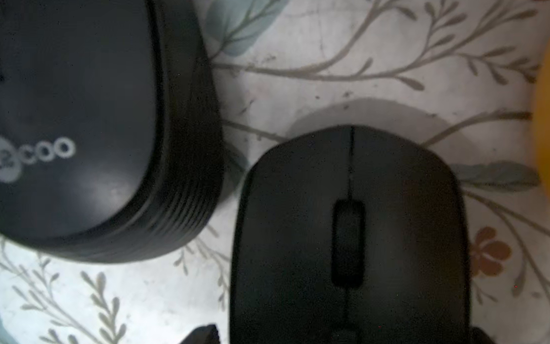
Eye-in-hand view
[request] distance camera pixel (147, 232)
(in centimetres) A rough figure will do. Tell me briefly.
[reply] The distance from the camera to pixel (147, 232) is 8 centimetres.
